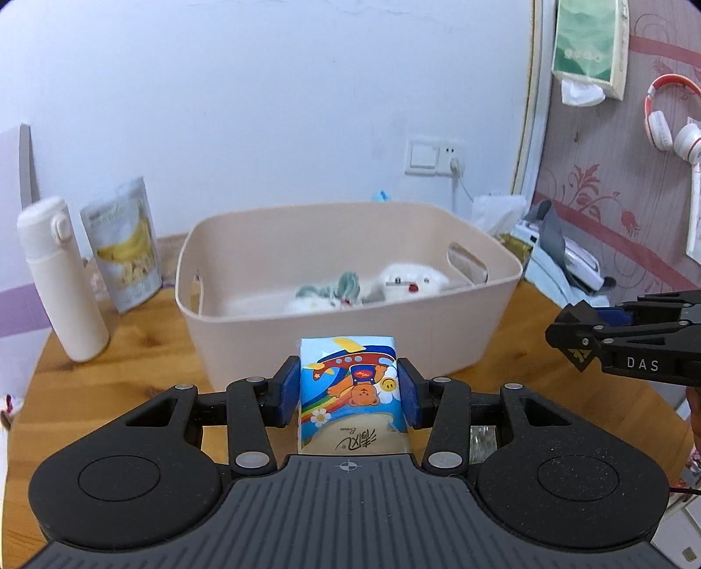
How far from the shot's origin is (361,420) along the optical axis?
0.398 ft

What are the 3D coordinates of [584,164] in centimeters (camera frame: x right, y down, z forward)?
(60.5, -31.5, 63.8)

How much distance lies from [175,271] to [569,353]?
507 millimetres

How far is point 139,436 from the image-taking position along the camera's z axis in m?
0.060

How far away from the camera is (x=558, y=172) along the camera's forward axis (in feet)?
2.370

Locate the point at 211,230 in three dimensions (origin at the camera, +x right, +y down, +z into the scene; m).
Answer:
(-0.150, -0.062, 0.333)

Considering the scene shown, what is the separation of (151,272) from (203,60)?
14.79 inches

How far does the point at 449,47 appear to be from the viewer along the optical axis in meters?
0.568

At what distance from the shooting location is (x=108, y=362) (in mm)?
285

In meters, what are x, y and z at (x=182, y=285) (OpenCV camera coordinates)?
(-0.127, -0.001, 0.228)

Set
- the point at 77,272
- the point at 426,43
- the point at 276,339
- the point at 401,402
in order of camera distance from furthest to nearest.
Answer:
the point at 426,43
the point at 77,272
the point at 276,339
the point at 401,402

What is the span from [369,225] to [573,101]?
58.8 cm

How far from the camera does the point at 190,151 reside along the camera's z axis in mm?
504

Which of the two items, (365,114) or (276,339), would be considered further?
(365,114)

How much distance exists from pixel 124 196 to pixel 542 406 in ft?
1.497

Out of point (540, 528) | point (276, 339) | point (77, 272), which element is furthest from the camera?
point (77, 272)

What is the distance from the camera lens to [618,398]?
272 millimetres

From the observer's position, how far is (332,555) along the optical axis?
0.037m

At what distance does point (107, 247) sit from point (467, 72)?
79.6cm

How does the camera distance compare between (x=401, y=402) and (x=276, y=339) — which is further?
(x=276, y=339)

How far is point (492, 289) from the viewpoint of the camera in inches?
9.57

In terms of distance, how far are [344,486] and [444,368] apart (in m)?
0.258

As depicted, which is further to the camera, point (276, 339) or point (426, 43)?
point (426, 43)
